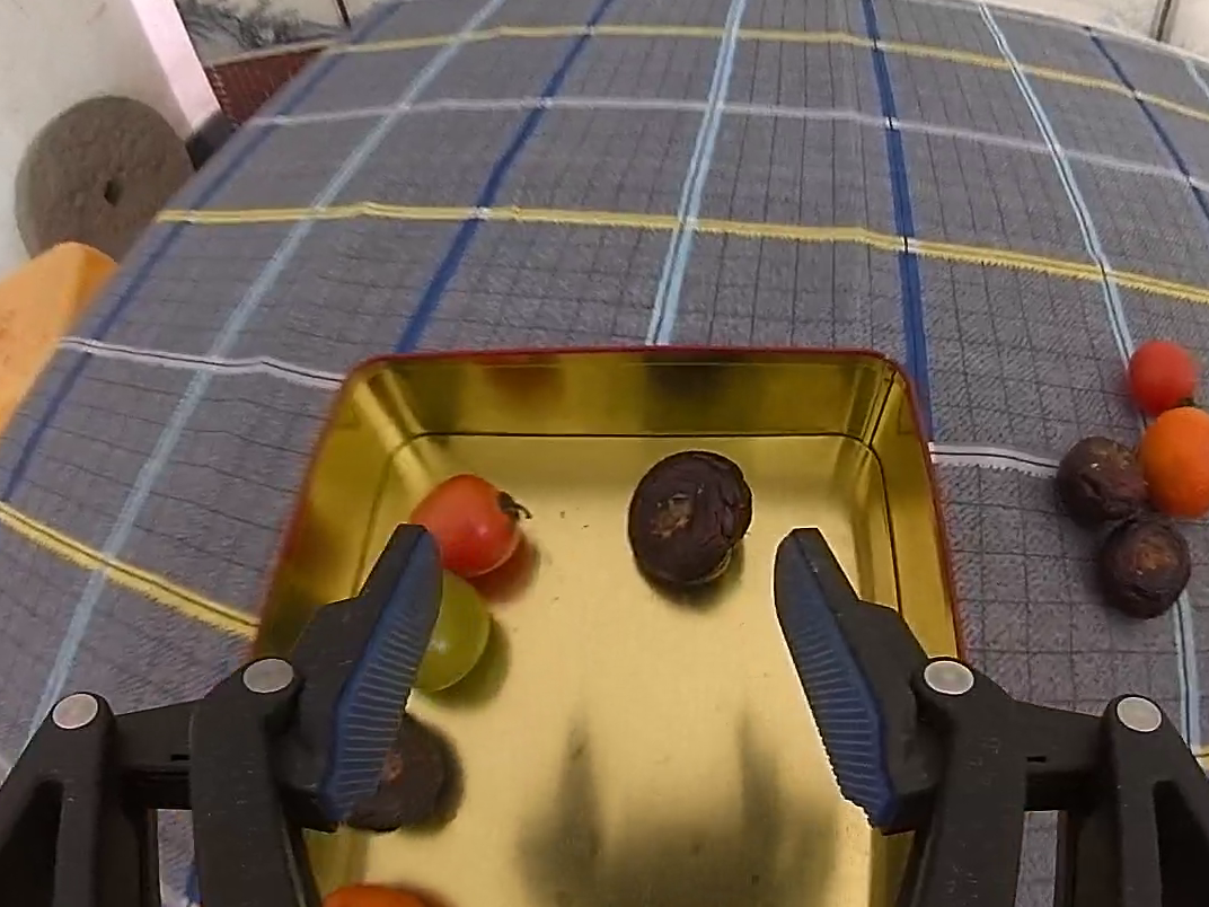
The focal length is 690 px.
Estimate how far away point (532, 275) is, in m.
0.313
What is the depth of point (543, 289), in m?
0.308
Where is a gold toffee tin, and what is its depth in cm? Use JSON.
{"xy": [896, 407], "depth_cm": 20.1}
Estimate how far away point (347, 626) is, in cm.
8.1
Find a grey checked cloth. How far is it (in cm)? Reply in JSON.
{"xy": [771, 159], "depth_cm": 35.2}
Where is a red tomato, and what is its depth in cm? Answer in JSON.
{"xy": [469, 526], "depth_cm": 20.6}
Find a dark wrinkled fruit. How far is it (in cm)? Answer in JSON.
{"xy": [689, 517], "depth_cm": 20.0}
